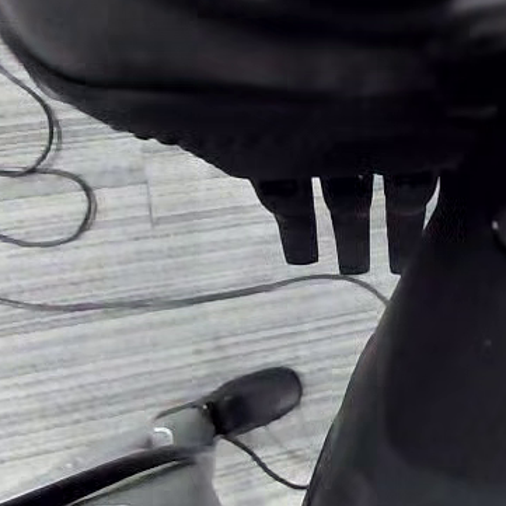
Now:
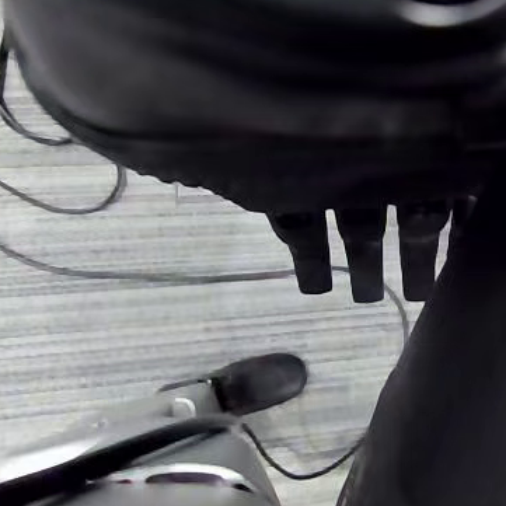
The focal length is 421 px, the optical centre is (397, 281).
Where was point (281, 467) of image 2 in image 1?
[286, 480]
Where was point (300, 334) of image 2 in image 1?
[294, 346]
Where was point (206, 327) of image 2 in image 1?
[197, 349]
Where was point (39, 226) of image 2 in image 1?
[12, 262]
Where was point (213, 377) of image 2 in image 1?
[207, 400]
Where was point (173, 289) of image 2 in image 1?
[158, 314]
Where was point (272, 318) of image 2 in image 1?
[263, 334]
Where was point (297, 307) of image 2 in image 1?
[289, 319]
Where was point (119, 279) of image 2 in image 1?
[102, 309]
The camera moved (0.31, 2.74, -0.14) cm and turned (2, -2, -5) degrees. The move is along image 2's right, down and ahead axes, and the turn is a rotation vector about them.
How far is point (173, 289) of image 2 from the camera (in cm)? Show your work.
Match in image 1: (158, 314)
Lens distortion: small
With the camera's turn undone = (158, 314) rotated by (-2, 2, 5) degrees = (174, 308)
Parallax in y = 308 - 289 = 19 px
Pixels from centre = 308 - 281 = 27 px
Depth = (focal length · move down - pixels from centre · move ahead) / parallax = (421 · 2.74 - 27 · (-0.14)) / 19 = (1153.54 - (-3.78)) / 19 = 1157.32 / 19 = 60.9 cm
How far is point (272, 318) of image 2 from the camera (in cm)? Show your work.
Match in image 1: (263, 334)
Lens distortion: small
With the camera's turn undone = (263, 334) rotated by (-2, 2, 5) degrees = (274, 337)
Parallax in y = 337 - 318 = 19 px
Pixels from centre = 337 - 281 = 56 px
Depth = (focal length · move down - pixels from centre · move ahead) / parallax = (421 · 2.74 - 56 · (-0.14)) / 19 = (1153.54 - (-7.84)) / 19 = 1161.38 / 19 = 61.1 cm
